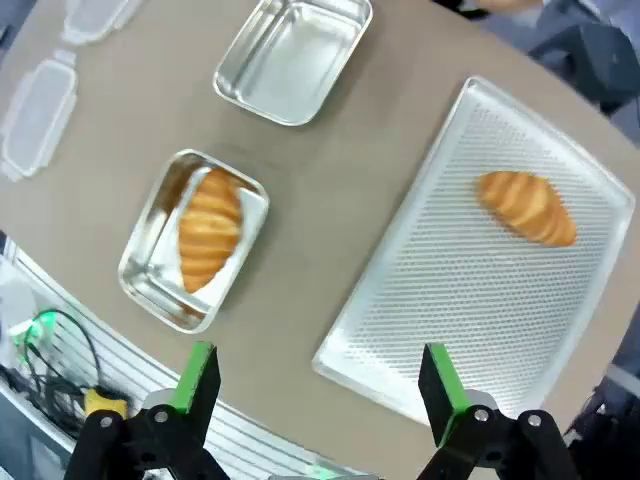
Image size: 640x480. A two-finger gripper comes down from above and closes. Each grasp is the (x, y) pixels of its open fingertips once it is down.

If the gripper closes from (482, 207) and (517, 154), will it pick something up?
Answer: No

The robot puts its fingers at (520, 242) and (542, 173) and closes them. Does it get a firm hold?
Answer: Yes

